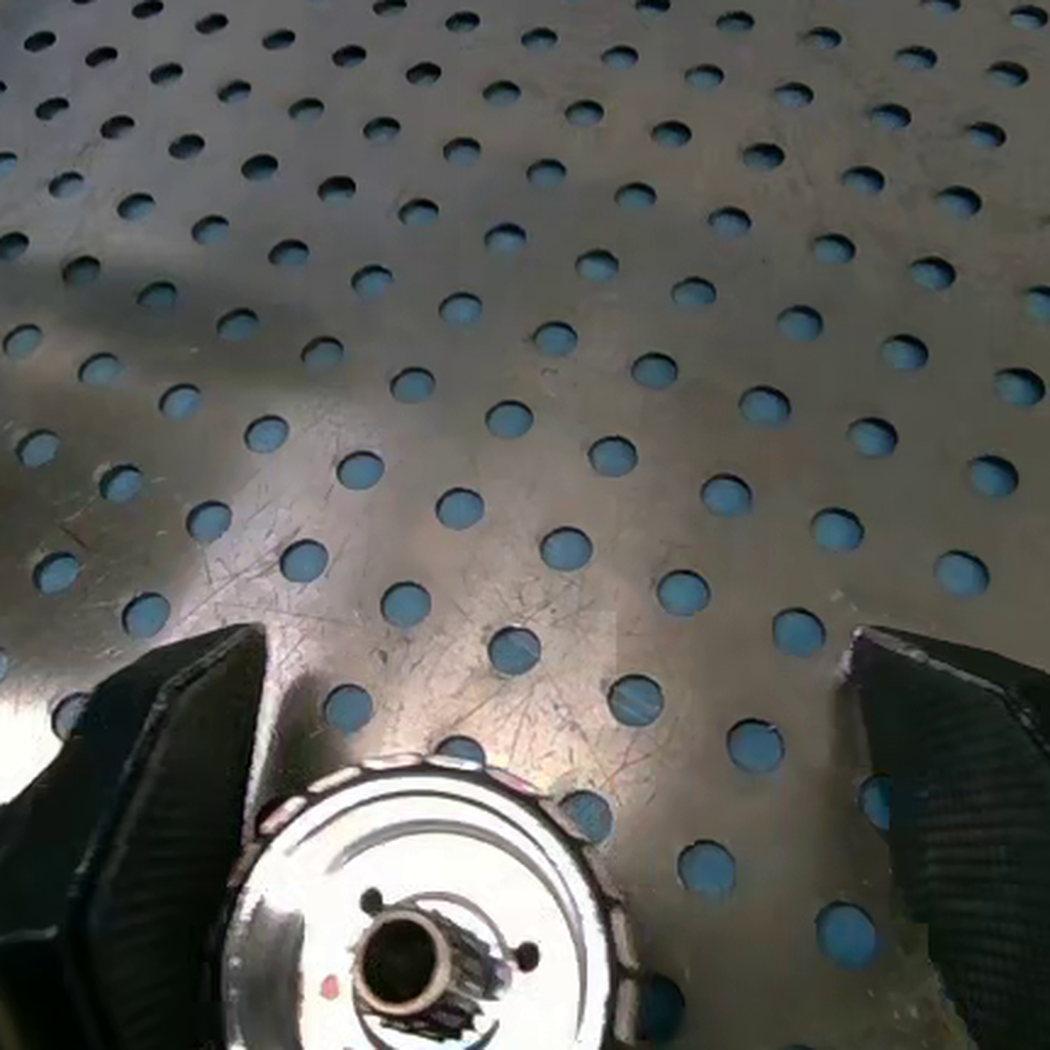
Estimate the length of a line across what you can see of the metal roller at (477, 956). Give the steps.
Real size ≈ 3.4 cm
Edge pixels: (218, 956), (629, 956)
Size in pixels = 629 - 218 = 411 px
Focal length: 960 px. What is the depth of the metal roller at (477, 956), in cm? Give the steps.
Depth = focal length × real size / size in pixels = 960 × 3.4 / 411 = 7.9 cm
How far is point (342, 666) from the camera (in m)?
0.12
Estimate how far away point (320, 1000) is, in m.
0.08
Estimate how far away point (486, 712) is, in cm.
11.0
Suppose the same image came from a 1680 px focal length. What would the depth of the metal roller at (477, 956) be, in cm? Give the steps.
Depth = focal length × real size / size in pixels = 1680 × 3.4 / 411 = 13.9 cm
